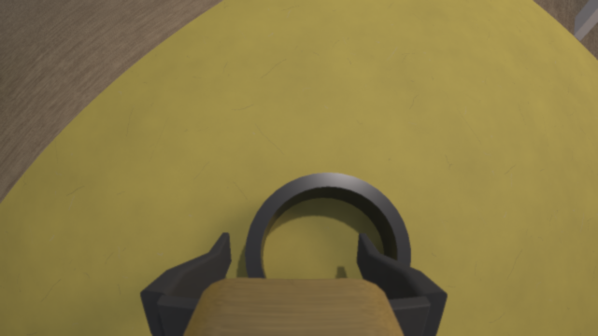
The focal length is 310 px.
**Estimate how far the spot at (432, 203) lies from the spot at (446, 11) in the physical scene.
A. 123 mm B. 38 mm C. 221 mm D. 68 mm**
C

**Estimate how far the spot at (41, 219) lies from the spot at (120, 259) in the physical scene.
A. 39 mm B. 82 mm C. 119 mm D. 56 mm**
B

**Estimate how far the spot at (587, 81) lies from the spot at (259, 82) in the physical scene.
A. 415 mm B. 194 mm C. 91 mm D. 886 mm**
A

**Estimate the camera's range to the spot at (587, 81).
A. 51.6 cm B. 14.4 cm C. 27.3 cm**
C

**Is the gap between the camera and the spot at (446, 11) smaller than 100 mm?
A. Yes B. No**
B

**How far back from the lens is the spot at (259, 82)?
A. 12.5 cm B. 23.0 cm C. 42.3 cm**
B

